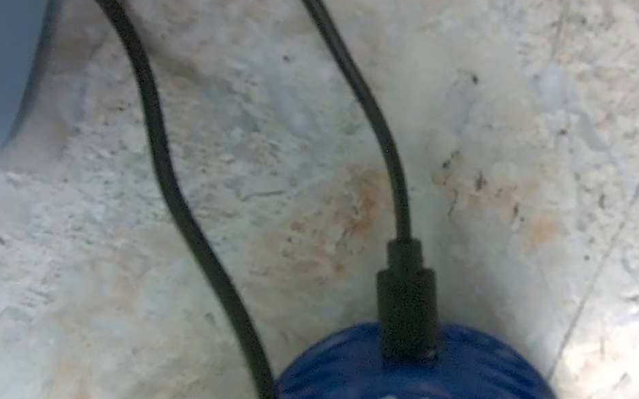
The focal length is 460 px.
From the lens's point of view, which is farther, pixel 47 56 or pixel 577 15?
pixel 47 56

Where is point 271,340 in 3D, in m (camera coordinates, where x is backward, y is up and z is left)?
(-0.099, -0.028, 0.009)

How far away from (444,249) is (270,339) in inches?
1.59

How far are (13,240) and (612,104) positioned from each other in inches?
4.77

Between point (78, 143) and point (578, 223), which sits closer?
point (578, 223)

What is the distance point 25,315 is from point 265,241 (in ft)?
0.185

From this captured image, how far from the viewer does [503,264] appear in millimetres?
84

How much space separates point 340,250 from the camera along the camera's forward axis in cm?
9.1

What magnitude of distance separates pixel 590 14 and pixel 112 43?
87 mm

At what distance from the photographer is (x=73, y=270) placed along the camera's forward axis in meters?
0.107

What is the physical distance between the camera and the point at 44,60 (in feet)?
0.322

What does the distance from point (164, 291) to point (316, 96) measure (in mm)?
50

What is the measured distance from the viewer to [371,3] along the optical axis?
0.081 meters

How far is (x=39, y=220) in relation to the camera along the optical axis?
0.350 ft

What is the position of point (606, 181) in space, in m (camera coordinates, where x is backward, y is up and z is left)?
(-0.076, 0.003, -0.053)

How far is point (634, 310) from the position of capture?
0.078 meters

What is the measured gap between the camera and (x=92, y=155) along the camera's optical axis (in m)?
0.100

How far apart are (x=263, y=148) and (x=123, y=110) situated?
0.028m

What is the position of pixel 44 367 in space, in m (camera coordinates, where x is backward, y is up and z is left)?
(-0.115, -0.035, 0.058)

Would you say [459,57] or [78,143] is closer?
[459,57]

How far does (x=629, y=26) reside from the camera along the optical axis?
70 millimetres
